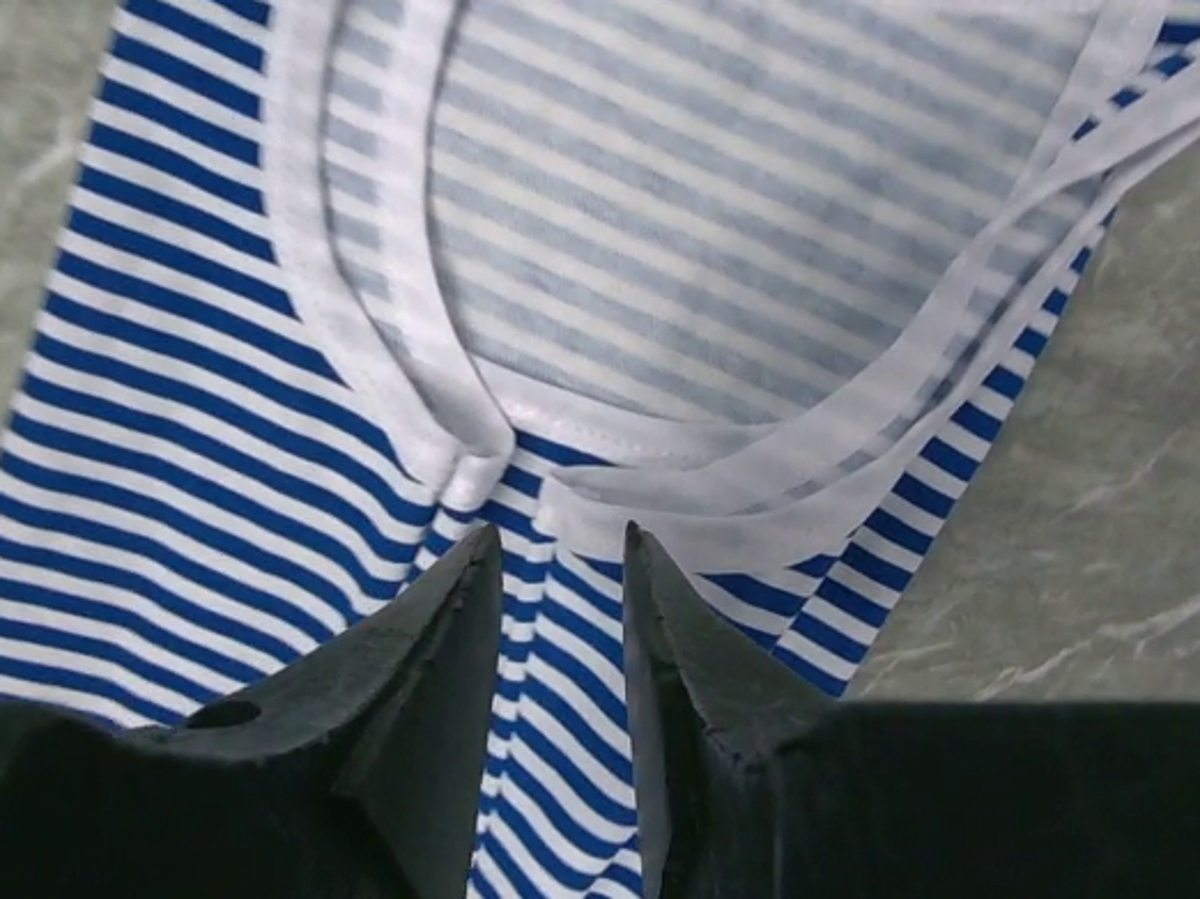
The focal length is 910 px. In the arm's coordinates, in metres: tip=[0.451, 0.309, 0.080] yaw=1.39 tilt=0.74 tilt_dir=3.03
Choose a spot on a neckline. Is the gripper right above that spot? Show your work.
Neckline: at (442, 415)
Where the gripper would land: (582, 493)
Error right in the picture ≈ -0.032 m
Error up in the picture ≈ 0.016 m
Picture right, in the arm's axes = (cos(yaw), sin(yaw)) = (cos(1.39), sin(1.39)) = (0.180, 0.984)
Picture up, in the arm's axes = (-sin(yaw), cos(yaw)) = (-0.984, 0.180)
Move = error right × picture right + error up × picture up = -0.032 × (0.180, 0.984) + 0.016 × (-0.984, 0.180) = (-0.022, -0.029) m
Target = tip + move = (0.451, 0.309) + (-0.022, -0.029) = (0.429, 0.280) m
Length of the move = √((-0.022)² + (-0.029)²) = 0.036 m
Lined up (within 0.02 m)? 0.036 ≥ 0.02, so no
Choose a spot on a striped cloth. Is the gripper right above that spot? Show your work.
Striped cloth: at (555, 219)
Where the gripper would land: (582, 493)
Error right in the picture ≈ -0.006 m
Error up in the picture ≈ 0.060 m
Picture right, in the arm's axes = (cos(yaw), sin(yaw)) = (cos(1.39), sin(1.39)) = (0.180, 0.984)
Picture up, in the arm's axes = (-sin(yaw), cos(yaw)) = (-0.984, 0.180)
Move = error right × picture right + error up × picture up = -0.006 × (0.180, 0.984) + 0.060 × (-0.984, 0.180) = (-0.060, 0.005) m
Target = tip + move = (0.451, 0.309) + (-0.060, 0.005) = (0.391, 0.314) m
Length of the move = √((-0.060)² + 0.005²) = 0.060 m
Lined up (within 0.02 m)? 0.060 ≥ 0.02, so no
